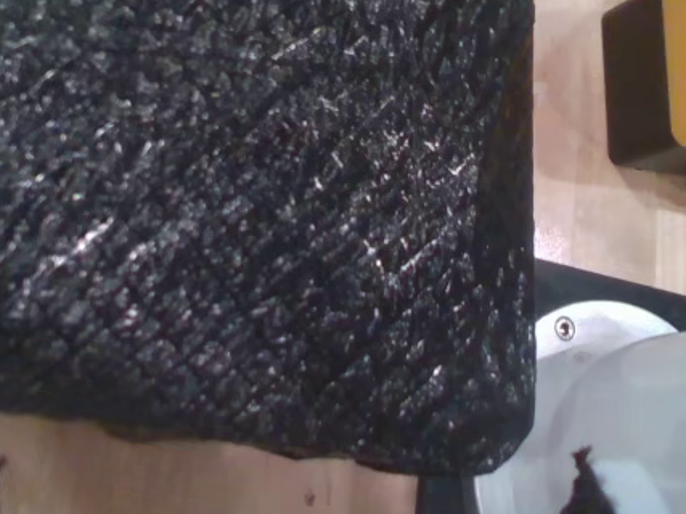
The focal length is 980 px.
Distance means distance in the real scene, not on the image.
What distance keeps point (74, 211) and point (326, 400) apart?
0.245 feet

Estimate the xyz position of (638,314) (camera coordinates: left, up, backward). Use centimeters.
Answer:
(-11.2, -2.1, -37.9)

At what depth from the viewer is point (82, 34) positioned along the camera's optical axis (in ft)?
0.744

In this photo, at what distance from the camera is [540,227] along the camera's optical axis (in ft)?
1.263

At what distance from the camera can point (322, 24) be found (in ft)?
0.846

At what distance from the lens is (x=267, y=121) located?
243mm

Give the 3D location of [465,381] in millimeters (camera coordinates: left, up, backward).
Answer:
(-31, -32, -255)

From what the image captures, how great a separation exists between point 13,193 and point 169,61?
0.165ft

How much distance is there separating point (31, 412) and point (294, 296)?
65mm

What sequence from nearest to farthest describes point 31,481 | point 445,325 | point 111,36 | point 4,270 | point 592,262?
point 4,270 → point 111,36 → point 445,325 → point 31,481 → point 592,262

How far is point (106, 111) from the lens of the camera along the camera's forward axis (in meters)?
0.225

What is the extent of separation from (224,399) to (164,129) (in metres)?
0.065

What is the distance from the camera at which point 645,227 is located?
0.406 meters

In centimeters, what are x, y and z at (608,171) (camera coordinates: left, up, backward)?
(-10.8, 3.5, -40.3)

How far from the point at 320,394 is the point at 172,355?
0.124ft

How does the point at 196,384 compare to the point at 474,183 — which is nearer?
the point at 196,384

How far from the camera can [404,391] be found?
0.246 meters

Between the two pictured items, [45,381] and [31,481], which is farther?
[31,481]

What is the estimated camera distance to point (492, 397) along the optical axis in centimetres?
25.9

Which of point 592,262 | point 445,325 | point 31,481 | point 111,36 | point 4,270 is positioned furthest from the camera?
point 592,262

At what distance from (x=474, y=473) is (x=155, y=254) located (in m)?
0.100

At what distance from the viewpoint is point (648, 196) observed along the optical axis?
1.343ft

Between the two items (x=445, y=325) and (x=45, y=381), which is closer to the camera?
(x=45, y=381)
